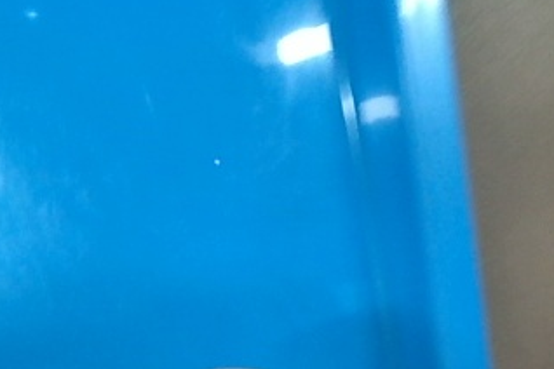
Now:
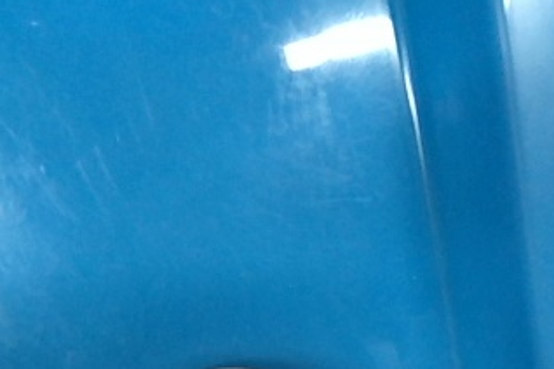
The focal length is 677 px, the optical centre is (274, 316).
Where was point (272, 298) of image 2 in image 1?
[250, 277]
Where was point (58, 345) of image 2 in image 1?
[87, 311]
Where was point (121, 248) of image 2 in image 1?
[136, 237]
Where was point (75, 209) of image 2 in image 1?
[102, 208]
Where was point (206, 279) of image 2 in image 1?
[200, 262]
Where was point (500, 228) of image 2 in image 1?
[415, 229]
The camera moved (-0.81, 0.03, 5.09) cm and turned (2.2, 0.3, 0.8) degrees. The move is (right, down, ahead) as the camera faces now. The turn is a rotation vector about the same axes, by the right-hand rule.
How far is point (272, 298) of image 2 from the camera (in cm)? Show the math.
Match in image 1: (250, 277)
Lens distortion: small
With the camera's turn undone = (250, 277) rotated by (-2.2, -0.3, -0.8) degrees = (246, 303)
Shift in x = 246 - 272 = -26 px
Pixels from centre = 246 - 274 = -28 px
Depth = (focal length × move right - pixels from centre × move ahead) / shift = (677 × (-0.81) - (-28) × 5.09) / (-26) = (-548.37 - (-142.52)) / (-26) = -405.85 / (-26) = 15.6 cm
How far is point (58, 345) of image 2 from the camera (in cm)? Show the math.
Match in image 1: (87, 311)
Lens distortion: small
With the camera's turn undone = (87, 311) rotated by (-2.2, -0.3, -0.8) degrees = (83, 340)
Shift in x = 83 - 58 = 25 px
Pixels from centre = 83 - 274 = -191 px
Depth = (focal length × move right - pixels from centre × move ahead) / shift = (677 × (-0.81) - (-191) × 5.09) / 25 = (-548.37 - (-972.19)) / 25 = 423.82 / 25 = 17.0 cm
